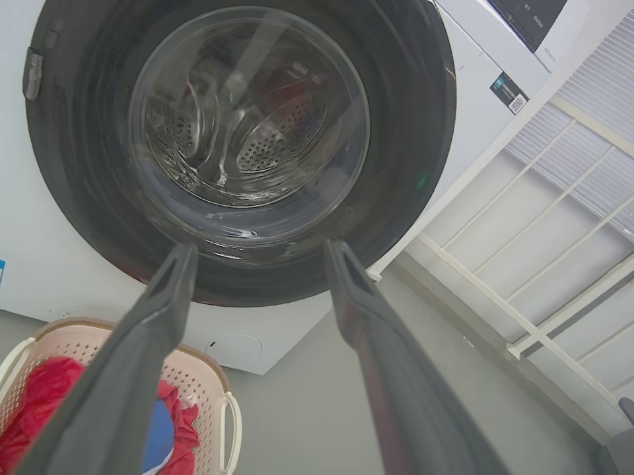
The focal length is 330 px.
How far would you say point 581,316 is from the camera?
68.18 inches

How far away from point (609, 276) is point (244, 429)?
182.5 cm

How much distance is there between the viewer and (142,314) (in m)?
0.073

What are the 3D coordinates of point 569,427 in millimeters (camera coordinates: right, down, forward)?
(1255, 948, 1731)

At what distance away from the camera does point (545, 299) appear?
5.884 ft

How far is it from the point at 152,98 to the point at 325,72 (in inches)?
8.31

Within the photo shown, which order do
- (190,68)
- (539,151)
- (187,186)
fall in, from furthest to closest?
(539,151), (187,186), (190,68)

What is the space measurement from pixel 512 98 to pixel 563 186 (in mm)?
1524

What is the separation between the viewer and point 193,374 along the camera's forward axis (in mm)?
527

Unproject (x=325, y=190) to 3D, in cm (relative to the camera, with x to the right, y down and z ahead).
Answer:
(1.2, -7.0, 48.1)

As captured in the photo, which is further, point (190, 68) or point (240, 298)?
point (240, 298)

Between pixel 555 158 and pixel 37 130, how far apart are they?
2.007 metres

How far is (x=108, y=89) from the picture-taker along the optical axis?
1.065 ft

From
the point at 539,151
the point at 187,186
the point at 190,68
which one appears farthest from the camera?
the point at 539,151

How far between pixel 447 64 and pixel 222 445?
1.838 feet

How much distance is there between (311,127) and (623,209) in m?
1.807

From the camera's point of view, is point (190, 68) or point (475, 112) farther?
point (475, 112)

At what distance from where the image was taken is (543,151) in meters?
1.676

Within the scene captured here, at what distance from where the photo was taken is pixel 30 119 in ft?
0.994

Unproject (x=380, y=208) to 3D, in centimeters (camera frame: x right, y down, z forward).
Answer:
(8.4, -4.0, 45.7)

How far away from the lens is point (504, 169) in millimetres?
1781

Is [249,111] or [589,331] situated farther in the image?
[589,331]

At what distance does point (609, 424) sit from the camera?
68.79 inches
